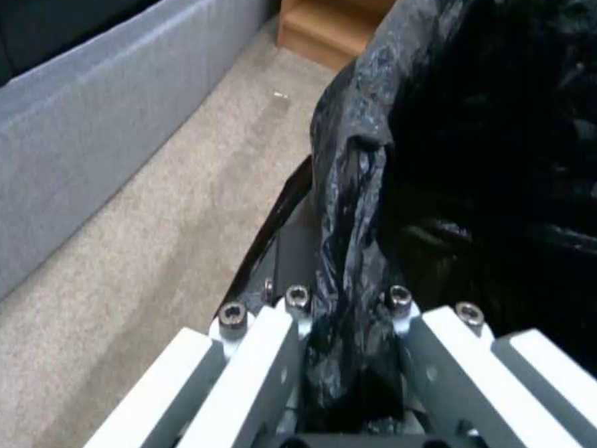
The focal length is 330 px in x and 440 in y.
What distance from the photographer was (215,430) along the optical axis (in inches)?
2.46

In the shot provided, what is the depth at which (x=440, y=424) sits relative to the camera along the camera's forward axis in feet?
0.274

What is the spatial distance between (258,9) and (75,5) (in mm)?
558

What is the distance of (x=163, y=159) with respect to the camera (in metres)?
0.620

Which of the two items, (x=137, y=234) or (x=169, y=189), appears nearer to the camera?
(x=137, y=234)

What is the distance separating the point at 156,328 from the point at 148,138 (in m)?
0.272

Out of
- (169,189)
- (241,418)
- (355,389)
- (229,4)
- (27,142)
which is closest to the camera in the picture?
(241,418)

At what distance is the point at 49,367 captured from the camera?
0.397 meters

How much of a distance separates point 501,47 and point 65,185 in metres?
0.513

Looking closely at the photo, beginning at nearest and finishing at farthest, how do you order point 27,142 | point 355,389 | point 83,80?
point 355,389, point 27,142, point 83,80

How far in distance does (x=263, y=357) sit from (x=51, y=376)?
441mm

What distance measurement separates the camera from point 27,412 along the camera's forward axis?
0.368 m

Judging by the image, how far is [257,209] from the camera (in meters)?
0.606

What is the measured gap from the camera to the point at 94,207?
0.514 meters

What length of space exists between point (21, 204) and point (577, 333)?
0.552 metres

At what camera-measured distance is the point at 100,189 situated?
514 mm

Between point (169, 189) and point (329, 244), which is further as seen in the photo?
point (169, 189)

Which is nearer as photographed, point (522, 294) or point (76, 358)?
point (522, 294)

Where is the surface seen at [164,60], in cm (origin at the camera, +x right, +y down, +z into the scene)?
(-23.2, -21.2, 56.4)

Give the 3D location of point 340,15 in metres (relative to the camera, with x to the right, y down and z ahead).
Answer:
(0.131, -0.487, 1.014)

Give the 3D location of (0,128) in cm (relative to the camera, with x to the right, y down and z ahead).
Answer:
(-32.3, -7.8, 35.2)

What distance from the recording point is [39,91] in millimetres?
388

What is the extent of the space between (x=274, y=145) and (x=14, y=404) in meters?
0.521
